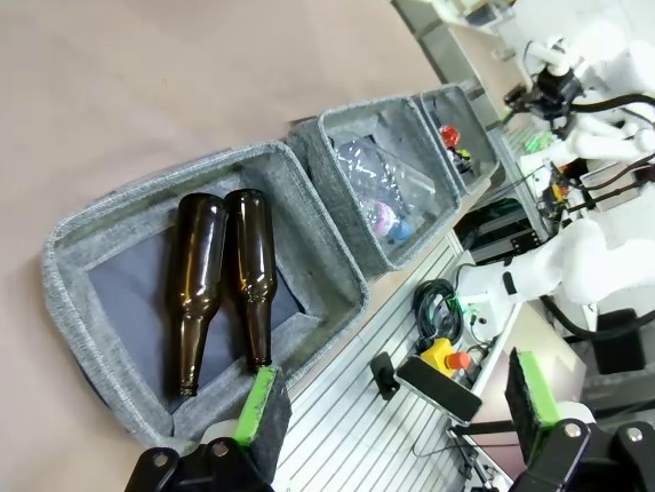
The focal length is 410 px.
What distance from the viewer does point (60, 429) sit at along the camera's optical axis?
0.283 m

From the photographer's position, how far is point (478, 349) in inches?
39.97

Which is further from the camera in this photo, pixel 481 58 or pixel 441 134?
pixel 481 58

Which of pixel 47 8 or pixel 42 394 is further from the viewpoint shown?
pixel 47 8

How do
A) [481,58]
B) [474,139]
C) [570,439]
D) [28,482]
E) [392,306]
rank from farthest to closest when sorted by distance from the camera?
[481,58], [474,139], [392,306], [28,482], [570,439]

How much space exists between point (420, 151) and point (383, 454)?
562 millimetres

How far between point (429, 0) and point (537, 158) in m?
1.125

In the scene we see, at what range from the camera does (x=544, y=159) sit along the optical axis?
2089 mm

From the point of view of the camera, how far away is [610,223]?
2776 mm

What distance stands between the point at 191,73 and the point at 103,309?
32.8 cm

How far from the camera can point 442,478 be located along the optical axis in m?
0.799

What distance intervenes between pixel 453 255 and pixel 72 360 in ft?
3.157

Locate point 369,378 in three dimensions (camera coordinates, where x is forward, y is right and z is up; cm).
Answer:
(75.2, 8.0, -24.8)

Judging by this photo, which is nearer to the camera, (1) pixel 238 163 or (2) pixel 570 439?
(2) pixel 570 439

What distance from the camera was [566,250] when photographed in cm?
83.0

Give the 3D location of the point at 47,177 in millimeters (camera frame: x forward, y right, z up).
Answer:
(339, -274, 69)

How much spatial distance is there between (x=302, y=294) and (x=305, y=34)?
492 mm

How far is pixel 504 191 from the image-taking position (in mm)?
2032

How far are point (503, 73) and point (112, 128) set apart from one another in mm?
2439

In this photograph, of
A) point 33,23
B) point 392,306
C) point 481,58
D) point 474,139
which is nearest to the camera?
point 33,23

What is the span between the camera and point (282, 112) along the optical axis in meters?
0.595

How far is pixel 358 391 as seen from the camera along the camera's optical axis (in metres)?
0.716

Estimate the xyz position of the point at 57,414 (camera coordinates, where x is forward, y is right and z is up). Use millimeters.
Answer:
(287, -236, -146)
